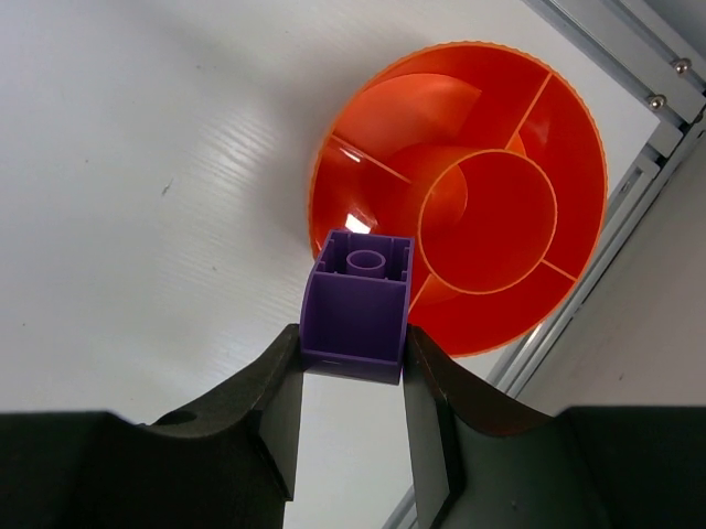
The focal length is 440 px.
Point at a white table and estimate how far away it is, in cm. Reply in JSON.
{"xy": [145, 165], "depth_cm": 25.9}
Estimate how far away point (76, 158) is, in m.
0.252
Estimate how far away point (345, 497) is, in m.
0.356
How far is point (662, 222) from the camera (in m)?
0.347
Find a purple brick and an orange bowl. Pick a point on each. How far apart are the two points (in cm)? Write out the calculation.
Purple brick: at (355, 308), depth ≈ 13.8 cm
Orange bowl: at (563, 132), depth ≈ 22.9 cm
Gap across the image ≈ 13.8 cm
Depth gap = 22.9 - 13.8 = 9.1 cm
Total distance = sqrt(gap across the image^2 + depth gap^2) = sqrt(13.8^2 + 9.1^2) = 16.5 cm
